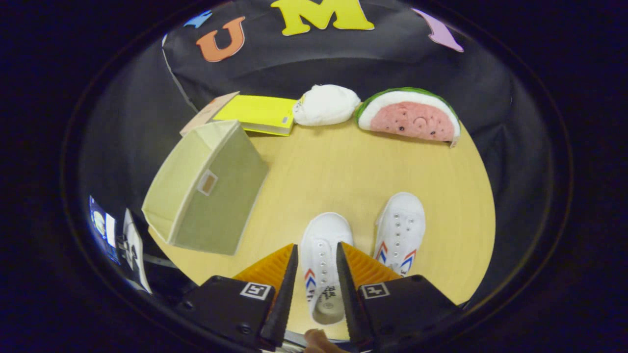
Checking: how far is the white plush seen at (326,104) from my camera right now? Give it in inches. ~14.0 inches.
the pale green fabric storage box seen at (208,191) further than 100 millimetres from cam Yes.
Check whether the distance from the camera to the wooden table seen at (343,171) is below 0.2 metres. No.
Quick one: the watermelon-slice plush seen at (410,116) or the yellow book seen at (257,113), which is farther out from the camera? The yellow book.
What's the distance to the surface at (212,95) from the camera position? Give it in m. ~0.592 metres.
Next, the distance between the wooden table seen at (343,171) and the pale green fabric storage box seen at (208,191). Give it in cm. ~26.9 centimetres.
